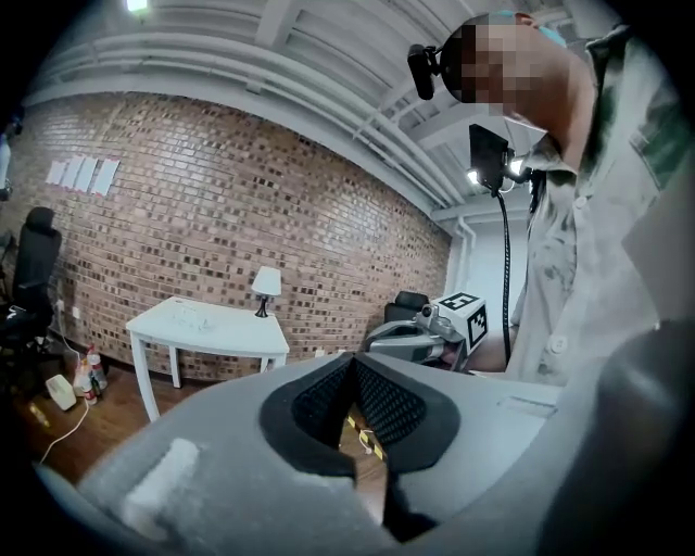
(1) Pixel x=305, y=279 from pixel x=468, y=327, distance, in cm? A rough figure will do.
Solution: around 129 cm
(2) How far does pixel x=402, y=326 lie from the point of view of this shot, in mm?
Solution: around 263 mm
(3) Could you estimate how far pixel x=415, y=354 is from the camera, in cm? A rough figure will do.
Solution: around 20 cm
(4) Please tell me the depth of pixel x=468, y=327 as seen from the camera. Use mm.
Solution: around 197 mm
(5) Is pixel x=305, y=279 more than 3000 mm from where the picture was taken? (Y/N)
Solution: N
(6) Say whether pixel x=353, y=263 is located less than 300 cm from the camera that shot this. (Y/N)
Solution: Y
